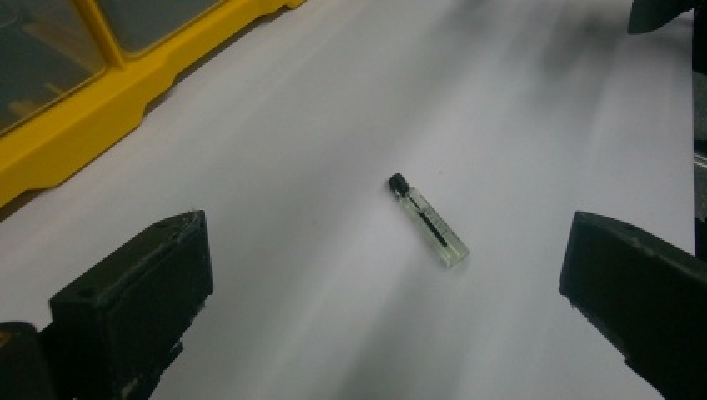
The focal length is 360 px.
> Give me the direct distance from the surface at (69,95) to the surface at (77,55).
0.019 metres.
> Answer this for the image: the surface at (607,199) closer to the camera than the surface at (69,95)?
1) No
2) Yes
1
> The surface at (621,215) and the surface at (77,55): which of them is farther from the lens?
1) the surface at (77,55)
2) the surface at (621,215)
2
> distance the vial near (427,220) and the surface at (332,20)
1) 0.357 metres
2) 0.123 metres
3) 0.176 metres
4) 0.250 metres
3
> Determine whether the surface at (332,20) is positioned farther from the camera than the surface at (225,367).
1) Yes
2) No
1
